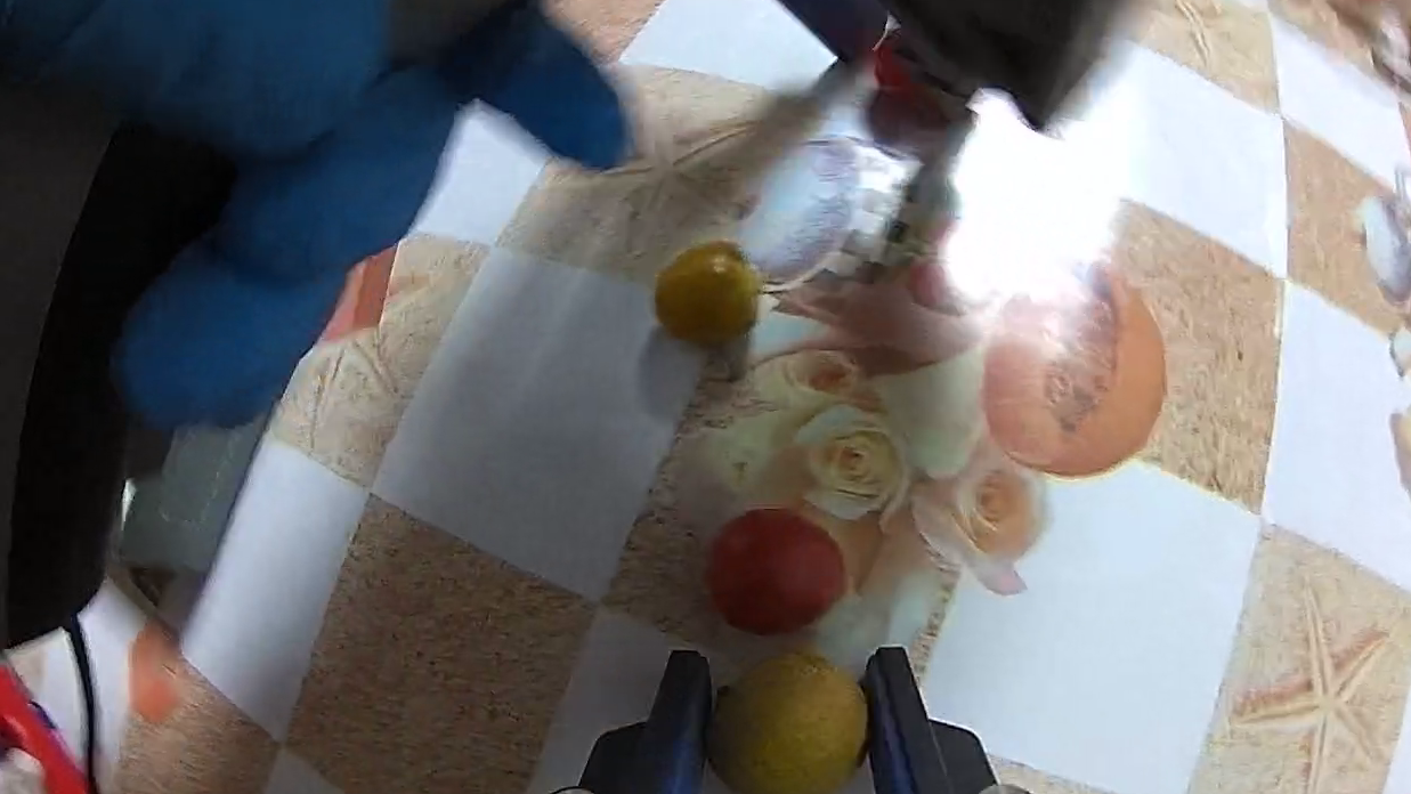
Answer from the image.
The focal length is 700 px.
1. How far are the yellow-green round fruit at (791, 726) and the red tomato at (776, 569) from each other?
roughly 3.3 centimetres
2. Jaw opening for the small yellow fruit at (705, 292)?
roughly 2.2 centimetres
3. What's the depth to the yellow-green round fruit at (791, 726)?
roughly 10.6 centimetres
